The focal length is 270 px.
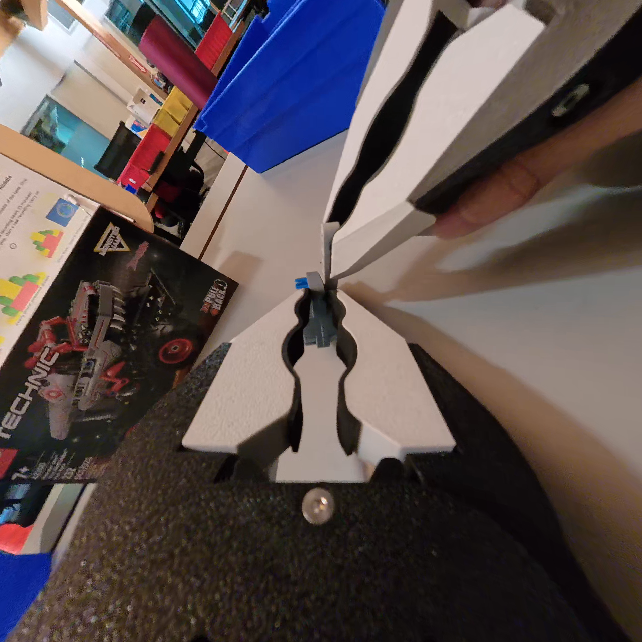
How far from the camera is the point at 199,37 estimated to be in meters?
4.653

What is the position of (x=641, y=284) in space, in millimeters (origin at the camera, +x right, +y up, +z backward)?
(117, 13, -99)

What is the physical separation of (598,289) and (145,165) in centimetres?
190.9

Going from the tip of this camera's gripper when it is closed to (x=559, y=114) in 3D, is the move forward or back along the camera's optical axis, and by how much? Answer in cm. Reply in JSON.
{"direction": "back", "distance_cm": 9.7}

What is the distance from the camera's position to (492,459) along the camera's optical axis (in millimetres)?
62

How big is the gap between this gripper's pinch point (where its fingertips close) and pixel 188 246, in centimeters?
48.9

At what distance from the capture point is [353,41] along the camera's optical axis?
210 mm

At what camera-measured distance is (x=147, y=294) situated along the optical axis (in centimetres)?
26.6

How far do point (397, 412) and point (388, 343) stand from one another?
0.098 ft

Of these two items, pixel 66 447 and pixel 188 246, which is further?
pixel 188 246

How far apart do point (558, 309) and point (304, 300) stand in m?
0.107

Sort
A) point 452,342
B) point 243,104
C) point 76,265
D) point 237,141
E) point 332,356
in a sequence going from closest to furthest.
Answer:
1. point 452,342
2. point 332,356
3. point 76,265
4. point 243,104
5. point 237,141

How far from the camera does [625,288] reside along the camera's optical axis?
3.98 inches

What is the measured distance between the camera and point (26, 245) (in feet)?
1.073

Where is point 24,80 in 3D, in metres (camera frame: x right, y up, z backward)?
(-5.265, 4.279, -4.784)

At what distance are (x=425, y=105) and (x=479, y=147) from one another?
2.7cm

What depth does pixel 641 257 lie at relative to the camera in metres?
0.101

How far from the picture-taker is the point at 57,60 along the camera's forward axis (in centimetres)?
493.4

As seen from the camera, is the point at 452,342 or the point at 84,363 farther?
the point at 84,363

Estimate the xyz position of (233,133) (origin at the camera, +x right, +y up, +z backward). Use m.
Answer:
(-0.115, 0.246, -0.355)

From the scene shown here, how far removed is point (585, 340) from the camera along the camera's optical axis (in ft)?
0.337

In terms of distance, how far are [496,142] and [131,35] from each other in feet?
2.051

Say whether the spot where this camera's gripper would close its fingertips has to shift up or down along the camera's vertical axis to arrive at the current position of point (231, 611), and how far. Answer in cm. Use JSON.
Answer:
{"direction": "down", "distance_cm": 5.6}

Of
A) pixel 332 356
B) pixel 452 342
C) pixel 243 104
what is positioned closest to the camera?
pixel 452 342

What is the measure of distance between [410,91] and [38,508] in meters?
2.833

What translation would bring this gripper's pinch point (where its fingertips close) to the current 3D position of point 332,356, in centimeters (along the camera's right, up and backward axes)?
(0.8, -3.9, -2.9)

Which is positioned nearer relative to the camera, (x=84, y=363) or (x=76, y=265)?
(x=76, y=265)
